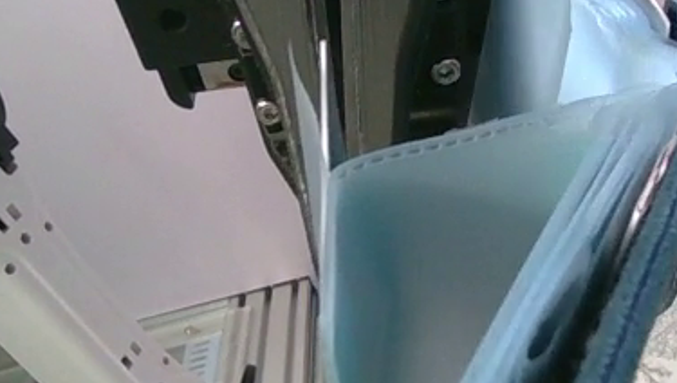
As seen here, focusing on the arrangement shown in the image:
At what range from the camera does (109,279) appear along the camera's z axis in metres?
0.837

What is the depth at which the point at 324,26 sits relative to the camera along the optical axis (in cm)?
13.5

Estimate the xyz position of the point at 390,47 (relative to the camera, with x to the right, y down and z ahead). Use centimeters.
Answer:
(0.9, -2.3, 12.8)

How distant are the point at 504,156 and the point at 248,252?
752mm

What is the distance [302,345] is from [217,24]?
0.603m

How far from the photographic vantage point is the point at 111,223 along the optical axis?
0.798 metres

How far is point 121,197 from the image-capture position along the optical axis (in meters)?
0.780

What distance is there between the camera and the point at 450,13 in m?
0.163

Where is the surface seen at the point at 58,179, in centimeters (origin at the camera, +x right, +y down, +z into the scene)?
(-26.3, -1.0, 77.1)

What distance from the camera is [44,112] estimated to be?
732 millimetres

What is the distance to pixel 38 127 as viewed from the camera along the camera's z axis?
74.0 cm

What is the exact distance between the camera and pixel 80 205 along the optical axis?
0.786 metres

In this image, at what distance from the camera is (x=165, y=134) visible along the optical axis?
2.440 feet

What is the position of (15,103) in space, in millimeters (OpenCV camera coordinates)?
(-285, -77, 727)
